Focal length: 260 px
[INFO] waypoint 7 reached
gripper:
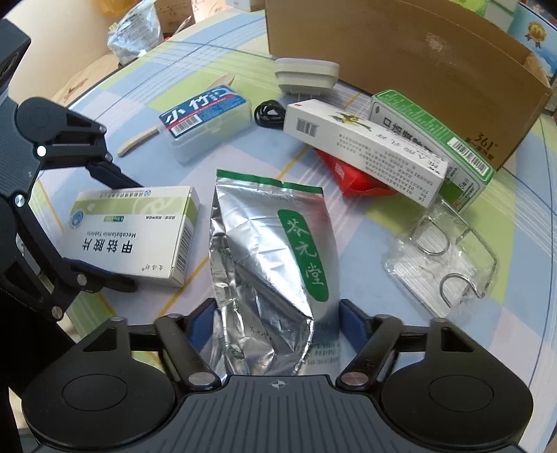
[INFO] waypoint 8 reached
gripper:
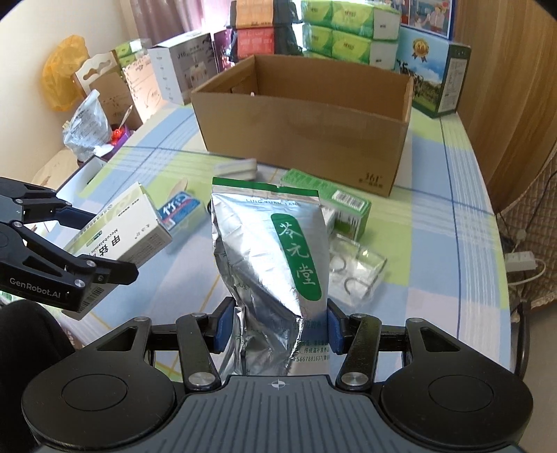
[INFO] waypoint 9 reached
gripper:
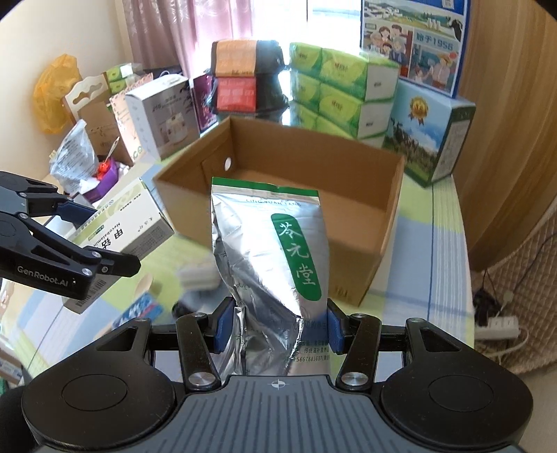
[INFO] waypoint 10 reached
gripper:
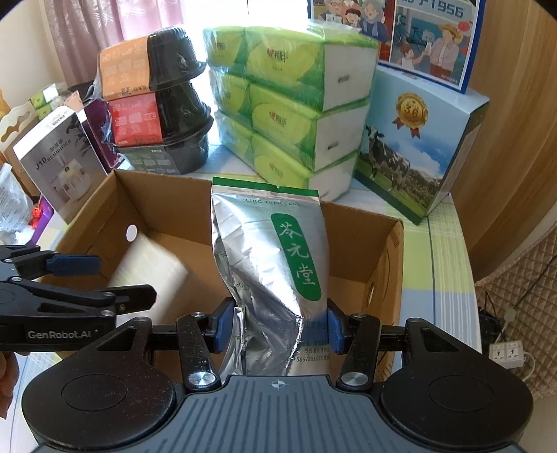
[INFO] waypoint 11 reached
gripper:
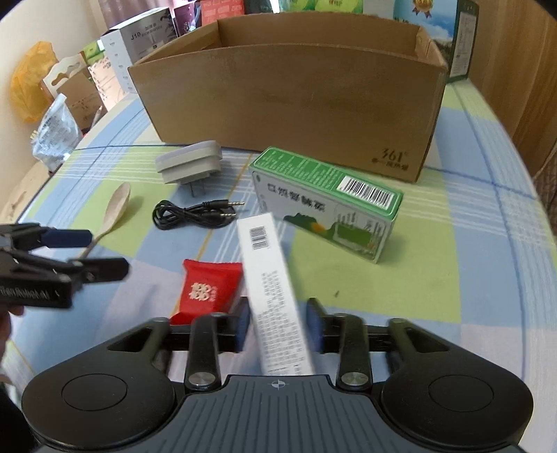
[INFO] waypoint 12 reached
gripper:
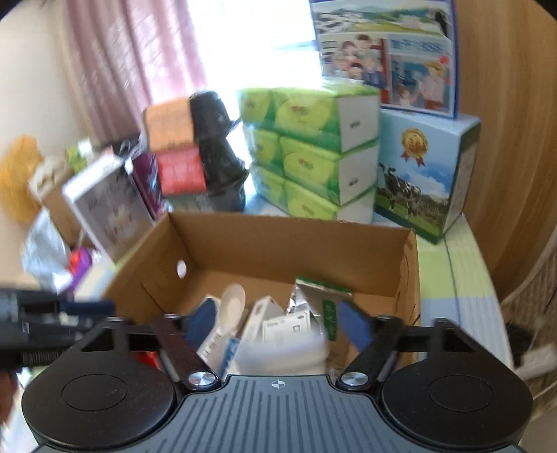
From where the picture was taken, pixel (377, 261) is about 11.7 inches away.
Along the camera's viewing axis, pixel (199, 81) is 44.6 inches out.
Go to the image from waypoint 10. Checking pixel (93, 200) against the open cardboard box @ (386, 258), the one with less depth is the open cardboard box @ (386, 258).
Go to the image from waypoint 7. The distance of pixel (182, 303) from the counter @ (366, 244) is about 5.4 inches.
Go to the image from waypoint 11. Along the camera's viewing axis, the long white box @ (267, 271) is 5.6 inches out.
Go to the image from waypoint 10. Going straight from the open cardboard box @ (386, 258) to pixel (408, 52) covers 10.2 inches.
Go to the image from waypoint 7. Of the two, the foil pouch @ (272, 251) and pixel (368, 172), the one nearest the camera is the foil pouch @ (272, 251).
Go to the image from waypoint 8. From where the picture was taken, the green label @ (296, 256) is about 4.8 inches away.
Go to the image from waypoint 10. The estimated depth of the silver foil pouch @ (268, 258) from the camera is 4.8 inches.
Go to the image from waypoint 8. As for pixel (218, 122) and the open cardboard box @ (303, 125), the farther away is pixel (218, 122).
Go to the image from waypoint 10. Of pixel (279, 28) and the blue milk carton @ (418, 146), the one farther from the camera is the blue milk carton @ (418, 146).
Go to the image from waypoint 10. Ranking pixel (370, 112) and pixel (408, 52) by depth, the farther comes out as pixel (370, 112).
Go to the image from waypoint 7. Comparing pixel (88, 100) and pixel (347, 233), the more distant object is pixel (88, 100).
